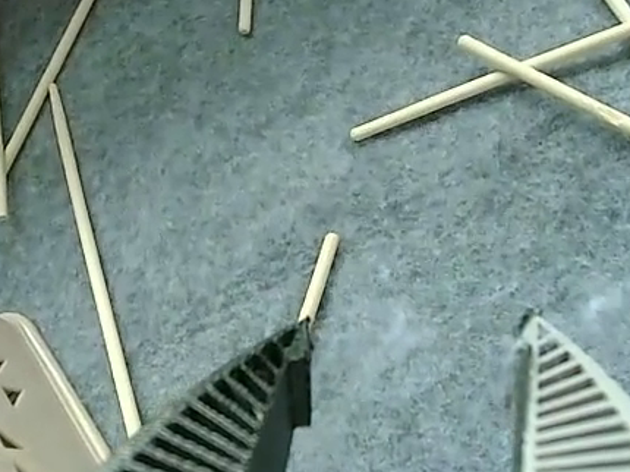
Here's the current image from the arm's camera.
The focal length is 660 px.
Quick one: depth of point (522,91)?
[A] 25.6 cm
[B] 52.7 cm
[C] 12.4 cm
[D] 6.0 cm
A
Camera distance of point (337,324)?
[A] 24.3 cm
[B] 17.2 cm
A
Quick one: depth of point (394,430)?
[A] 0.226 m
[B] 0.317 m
A
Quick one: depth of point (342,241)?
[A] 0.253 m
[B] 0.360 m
A
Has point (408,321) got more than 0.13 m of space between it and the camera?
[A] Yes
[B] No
A
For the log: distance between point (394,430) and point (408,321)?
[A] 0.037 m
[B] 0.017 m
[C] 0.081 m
A
